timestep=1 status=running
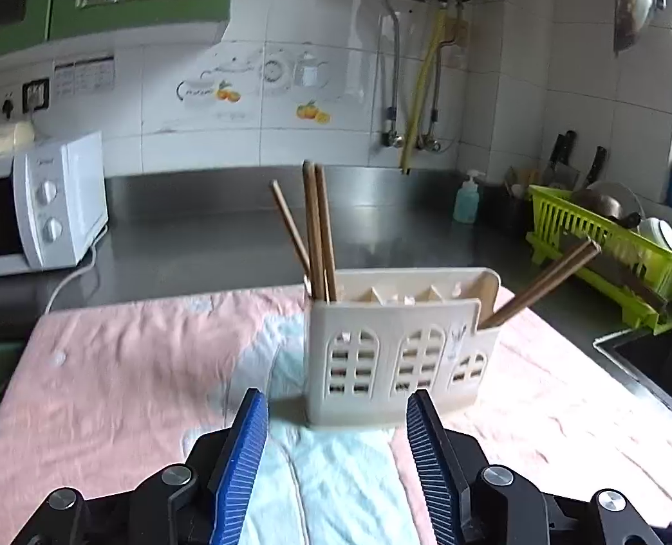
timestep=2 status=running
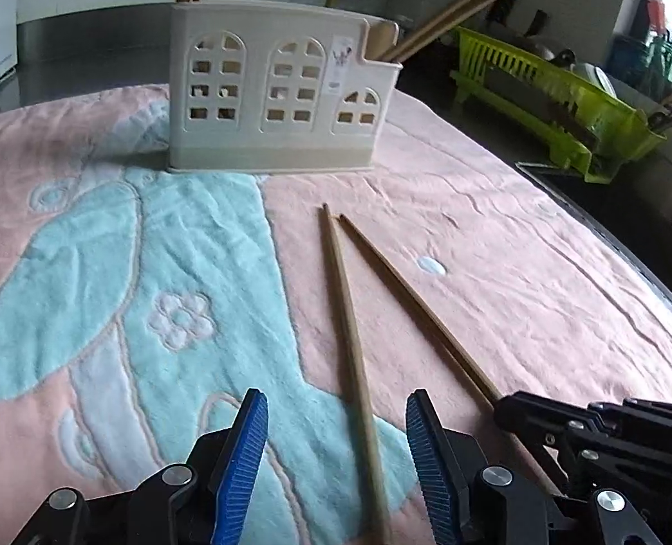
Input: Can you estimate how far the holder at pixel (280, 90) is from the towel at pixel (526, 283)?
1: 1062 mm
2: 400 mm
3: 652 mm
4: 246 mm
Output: 4
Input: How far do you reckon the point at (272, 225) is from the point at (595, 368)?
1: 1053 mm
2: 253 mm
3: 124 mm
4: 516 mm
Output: 2
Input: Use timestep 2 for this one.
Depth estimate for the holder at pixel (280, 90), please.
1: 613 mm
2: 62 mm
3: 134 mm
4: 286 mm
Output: 4
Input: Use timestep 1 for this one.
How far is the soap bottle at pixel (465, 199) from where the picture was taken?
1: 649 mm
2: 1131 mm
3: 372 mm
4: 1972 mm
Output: 2
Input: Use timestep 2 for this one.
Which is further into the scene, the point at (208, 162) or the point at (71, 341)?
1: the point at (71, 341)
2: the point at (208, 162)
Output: 2
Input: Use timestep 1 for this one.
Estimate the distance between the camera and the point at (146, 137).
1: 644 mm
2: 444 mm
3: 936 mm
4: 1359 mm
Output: 3
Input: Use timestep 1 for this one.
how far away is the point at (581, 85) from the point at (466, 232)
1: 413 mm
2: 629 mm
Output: 2
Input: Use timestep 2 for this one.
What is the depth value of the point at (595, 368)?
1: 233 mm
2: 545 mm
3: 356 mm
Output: 1
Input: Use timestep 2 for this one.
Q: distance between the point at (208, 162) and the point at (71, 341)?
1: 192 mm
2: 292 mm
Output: 1
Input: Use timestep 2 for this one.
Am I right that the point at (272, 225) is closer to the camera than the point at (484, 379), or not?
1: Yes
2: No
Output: 2
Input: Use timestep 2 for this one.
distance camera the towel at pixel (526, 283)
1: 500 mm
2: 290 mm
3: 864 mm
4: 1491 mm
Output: 2
